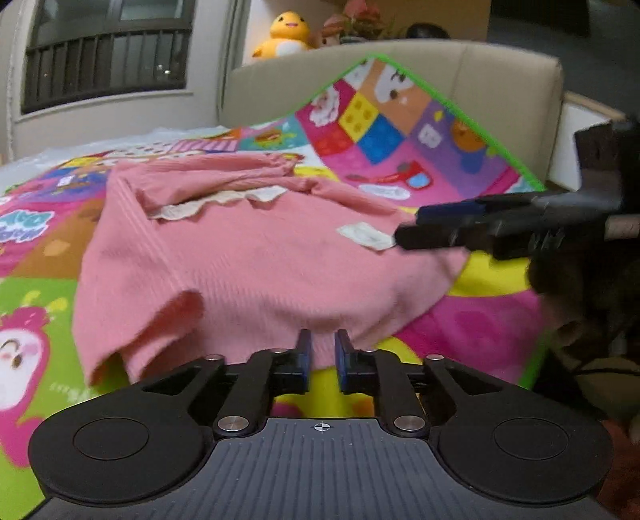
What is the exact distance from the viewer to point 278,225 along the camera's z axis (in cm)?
26.1

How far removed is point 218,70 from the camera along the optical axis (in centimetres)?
181.1

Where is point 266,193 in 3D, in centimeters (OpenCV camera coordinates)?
(-6.0, -7.9, 32.5)

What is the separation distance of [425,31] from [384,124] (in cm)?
71.7

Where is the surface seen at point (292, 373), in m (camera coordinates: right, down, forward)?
(-0.009, 0.036, 0.094)

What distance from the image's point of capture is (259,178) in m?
0.35

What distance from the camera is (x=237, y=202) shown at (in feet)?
0.94

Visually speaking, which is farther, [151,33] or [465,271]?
[151,33]

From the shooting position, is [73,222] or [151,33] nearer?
[73,222]

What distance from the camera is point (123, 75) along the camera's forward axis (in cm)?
153.0

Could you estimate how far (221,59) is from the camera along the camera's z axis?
69.21 inches

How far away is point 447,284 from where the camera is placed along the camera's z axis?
0.853 feet

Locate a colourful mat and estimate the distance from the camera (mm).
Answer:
(472, 288), 265 mm

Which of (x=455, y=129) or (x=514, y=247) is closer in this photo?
(x=514, y=247)

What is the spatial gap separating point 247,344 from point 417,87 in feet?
1.82

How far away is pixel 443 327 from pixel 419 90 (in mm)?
477

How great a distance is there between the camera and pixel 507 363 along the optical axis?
18.9 centimetres

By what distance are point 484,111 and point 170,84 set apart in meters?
2.26
